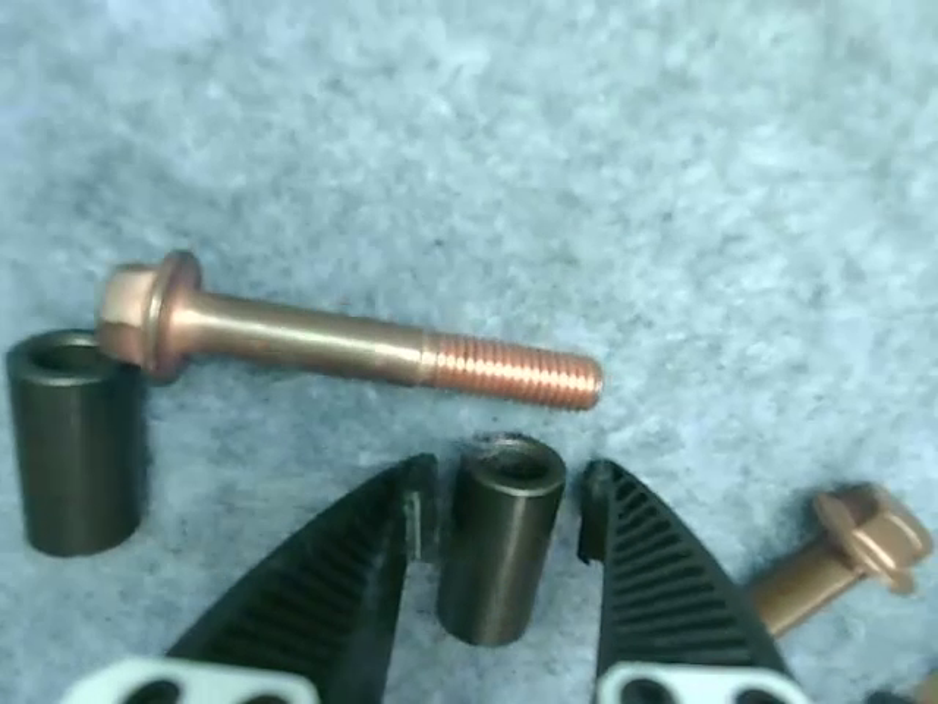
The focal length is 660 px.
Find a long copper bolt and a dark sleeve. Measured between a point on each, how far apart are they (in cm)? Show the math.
Long copper bolt: at (345, 345), depth ≈ 10.1 cm
Dark sleeve: at (499, 544), depth ≈ 10.7 cm
Offset across the image ≈ 4.0 cm
Depth offset = 10.7 - 10.1 = 0.6 cm
Total distance = √(offset across the image² + depth offset²) = √(4.0² + 0.6²) = 4.0 cm
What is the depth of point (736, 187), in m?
0.10
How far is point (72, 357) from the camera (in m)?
0.11
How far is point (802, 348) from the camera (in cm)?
11.1
